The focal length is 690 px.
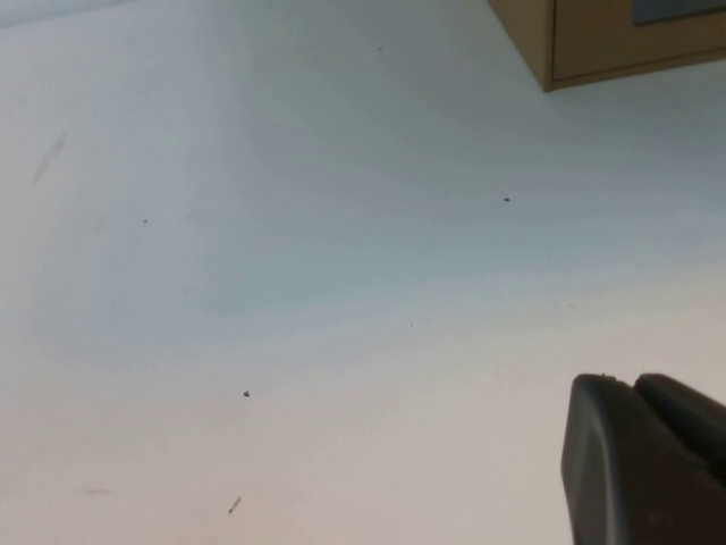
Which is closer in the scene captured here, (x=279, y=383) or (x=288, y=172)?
(x=279, y=383)

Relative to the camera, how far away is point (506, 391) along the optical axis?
245 millimetres

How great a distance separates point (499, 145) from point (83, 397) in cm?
23.2

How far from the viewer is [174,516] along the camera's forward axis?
0.227 m

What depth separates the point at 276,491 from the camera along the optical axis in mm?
229

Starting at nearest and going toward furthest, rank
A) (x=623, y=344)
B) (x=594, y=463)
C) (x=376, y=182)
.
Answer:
1. (x=594, y=463)
2. (x=623, y=344)
3. (x=376, y=182)

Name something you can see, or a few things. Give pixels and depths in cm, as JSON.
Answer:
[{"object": "bare worktop", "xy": [284, 284], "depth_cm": 30.4}]

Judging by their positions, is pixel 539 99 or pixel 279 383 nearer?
pixel 279 383

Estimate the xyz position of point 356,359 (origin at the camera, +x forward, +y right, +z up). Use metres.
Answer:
(0.266, 0.000, -0.030)

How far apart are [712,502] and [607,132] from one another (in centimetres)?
30.7

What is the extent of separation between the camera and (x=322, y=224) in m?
0.332

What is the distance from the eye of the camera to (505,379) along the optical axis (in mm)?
248

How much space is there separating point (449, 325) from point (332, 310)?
5.0 cm

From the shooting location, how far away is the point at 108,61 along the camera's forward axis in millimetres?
516

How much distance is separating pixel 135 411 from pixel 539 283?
0.548ft

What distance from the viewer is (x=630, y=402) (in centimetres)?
10.2

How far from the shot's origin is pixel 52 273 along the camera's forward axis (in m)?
0.335

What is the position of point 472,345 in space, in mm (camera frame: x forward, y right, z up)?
(262, 45, -24)
